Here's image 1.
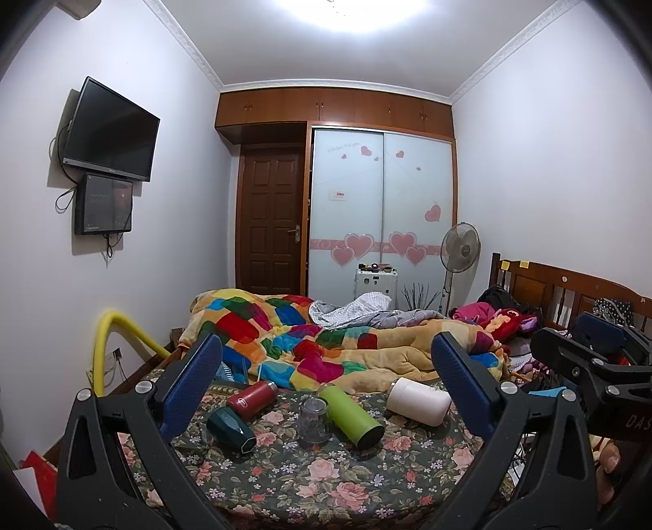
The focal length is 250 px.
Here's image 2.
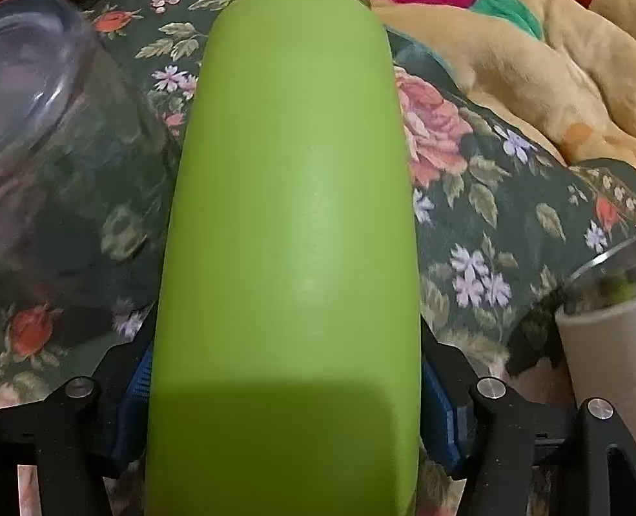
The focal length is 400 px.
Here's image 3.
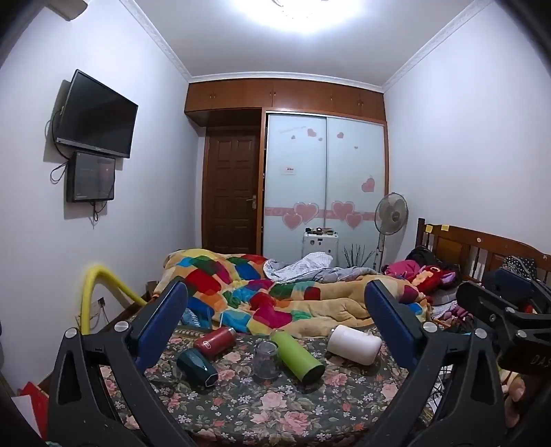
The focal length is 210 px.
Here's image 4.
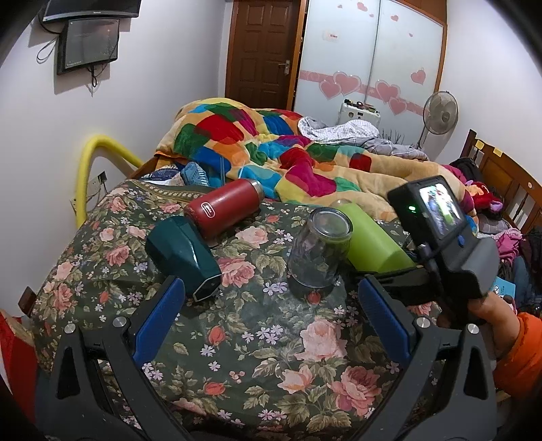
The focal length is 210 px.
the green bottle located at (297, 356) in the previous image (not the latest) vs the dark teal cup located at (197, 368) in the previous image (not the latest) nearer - The dark teal cup
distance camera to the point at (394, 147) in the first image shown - 2.26m
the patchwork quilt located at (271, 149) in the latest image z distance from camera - 0.77m
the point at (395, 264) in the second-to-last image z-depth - 1.49m
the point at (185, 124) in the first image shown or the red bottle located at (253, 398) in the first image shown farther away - The point at (185, 124) in the first image shown
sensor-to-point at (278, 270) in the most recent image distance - 0.27m
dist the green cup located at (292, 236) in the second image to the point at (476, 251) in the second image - 0.09m
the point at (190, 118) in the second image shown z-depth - 0.10m
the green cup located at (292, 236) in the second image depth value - 0.08m
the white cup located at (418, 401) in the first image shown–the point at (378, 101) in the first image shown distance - 2.63m
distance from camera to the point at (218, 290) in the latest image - 0.24m
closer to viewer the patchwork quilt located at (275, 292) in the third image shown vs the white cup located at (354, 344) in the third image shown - The white cup
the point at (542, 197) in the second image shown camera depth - 0.15m
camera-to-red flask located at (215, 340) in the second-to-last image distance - 0.47m
